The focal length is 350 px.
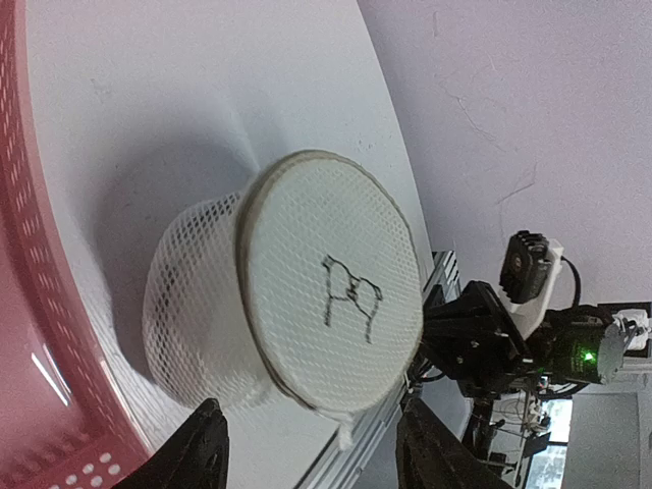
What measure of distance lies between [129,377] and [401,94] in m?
0.60

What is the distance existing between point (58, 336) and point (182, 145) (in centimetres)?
16.9

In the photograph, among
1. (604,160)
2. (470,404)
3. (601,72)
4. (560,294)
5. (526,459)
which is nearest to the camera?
(601,72)

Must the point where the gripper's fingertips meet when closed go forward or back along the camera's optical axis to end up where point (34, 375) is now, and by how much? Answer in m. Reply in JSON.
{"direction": "forward", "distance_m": 0.061}

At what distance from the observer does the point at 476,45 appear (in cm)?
48.0

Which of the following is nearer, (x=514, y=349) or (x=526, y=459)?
(x=514, y=349)

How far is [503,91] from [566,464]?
503.2 centimetres

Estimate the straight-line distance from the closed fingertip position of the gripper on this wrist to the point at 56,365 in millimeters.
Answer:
183

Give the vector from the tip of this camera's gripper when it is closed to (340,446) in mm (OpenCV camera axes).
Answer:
(30, 209, 292)

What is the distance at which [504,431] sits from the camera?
8.748 feet

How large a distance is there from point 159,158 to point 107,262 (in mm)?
87

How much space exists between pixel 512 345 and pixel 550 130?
1.402 feet

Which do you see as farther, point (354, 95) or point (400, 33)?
point (400, 33)

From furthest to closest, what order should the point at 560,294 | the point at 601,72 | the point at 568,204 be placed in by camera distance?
1. the point at 560,294
2. the point at 568,204
3. the point at 601,72

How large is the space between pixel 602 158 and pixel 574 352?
1.345ft

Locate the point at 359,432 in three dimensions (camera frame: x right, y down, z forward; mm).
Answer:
(55, 259, 415)

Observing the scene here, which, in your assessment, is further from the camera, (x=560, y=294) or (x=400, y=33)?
(x=560, y=294)

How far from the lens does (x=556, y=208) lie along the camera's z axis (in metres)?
0.53

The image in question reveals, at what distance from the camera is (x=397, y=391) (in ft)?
1.64

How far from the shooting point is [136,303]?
21.9 cm

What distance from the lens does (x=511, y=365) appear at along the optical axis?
0.794 ft

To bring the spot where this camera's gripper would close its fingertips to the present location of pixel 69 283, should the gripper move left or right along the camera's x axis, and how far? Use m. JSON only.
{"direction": "left", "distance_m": 0.159}

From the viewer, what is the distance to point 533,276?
22.4 centimetres

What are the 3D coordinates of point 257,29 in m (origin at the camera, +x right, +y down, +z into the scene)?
(-0.064, -0.223, 0.321)

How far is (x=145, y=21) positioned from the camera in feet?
0.72

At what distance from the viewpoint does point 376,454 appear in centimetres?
44.7

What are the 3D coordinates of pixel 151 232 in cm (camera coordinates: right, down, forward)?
(-12.0, -0.5, 23.2)
